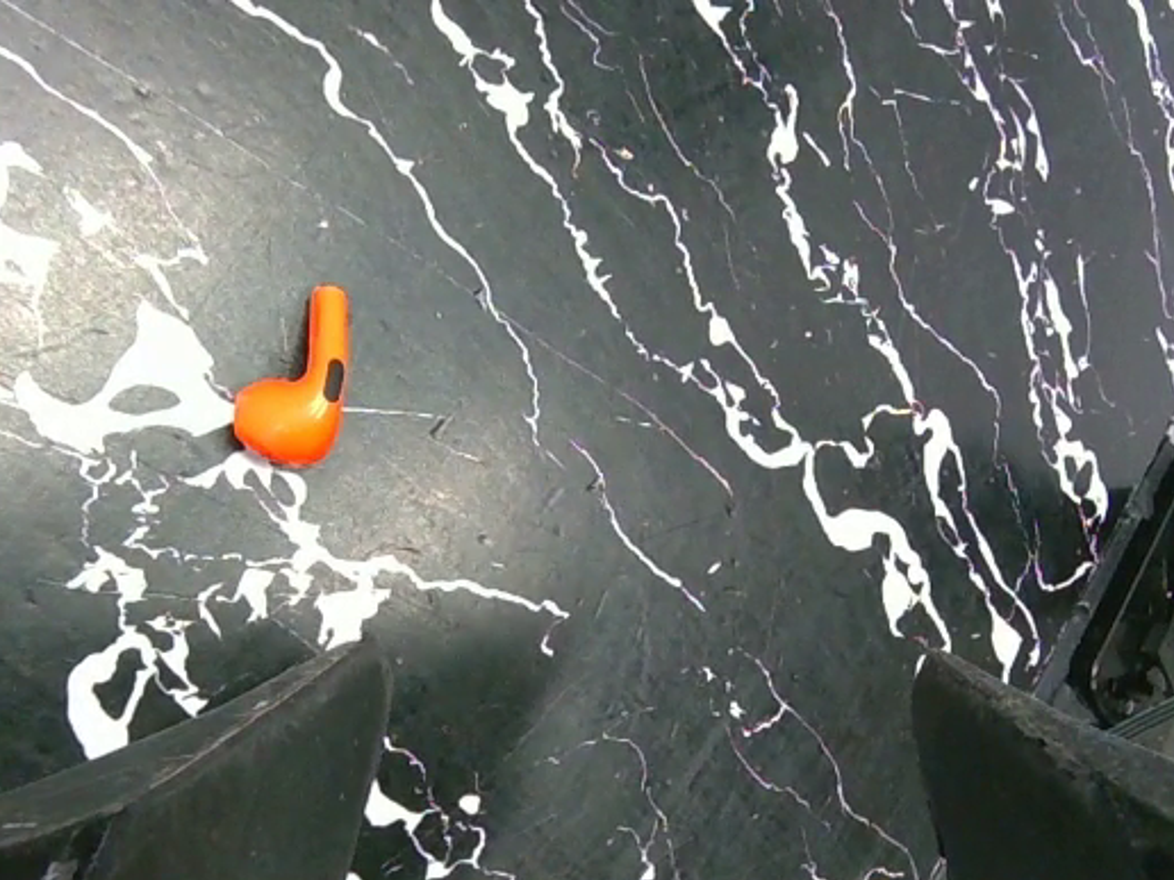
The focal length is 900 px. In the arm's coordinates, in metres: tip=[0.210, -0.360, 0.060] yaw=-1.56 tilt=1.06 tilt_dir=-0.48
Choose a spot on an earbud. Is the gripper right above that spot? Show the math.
Earbud: pixel (290, 419)
Where the gripper would land: (507, 644)
Offset right in the image ~ -0.048 m
Offset up in the image ~ 0.041 m
Image right, in the arm's axes = (cos(yaw), sin(yaw)) = (cos(-1.56), sin(-1.56)) = (0.011, -1.000)
Image up, in the arm's axes = (-sin(yaw), cos(yaw)) = (1.000, 0.011)
Move = offset right * image right + offset up * image up = -0.048 * (0.011, -1.000) + 0.041 * (1.000, 0.011) = (0.040, 0.048) m
Target = tip + move = (0.210, -0.360) + (0.040, 0.048) = (0.250, -0.312) m
Distance to move = sqrt(0.040**2 + 0.048**2) = 0.062 m
Lined up (within 0.02 m)? 0.062 >= 0.02, so no
